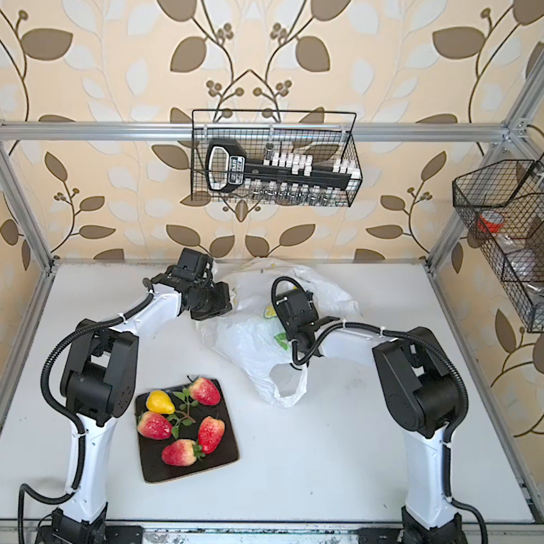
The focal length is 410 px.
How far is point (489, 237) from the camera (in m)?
0.851
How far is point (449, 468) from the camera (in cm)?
59.3
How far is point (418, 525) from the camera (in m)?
0.653
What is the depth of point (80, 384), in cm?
58.1
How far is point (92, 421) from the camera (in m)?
0.590
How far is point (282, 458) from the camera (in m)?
0.863
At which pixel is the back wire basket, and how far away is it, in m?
(231, 166), 0.856 m
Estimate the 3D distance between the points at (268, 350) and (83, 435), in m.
0.417
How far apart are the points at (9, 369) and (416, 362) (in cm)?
95.8
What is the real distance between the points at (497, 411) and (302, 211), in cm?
69.3
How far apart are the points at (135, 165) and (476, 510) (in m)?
1.001
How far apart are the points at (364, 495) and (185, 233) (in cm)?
79.7
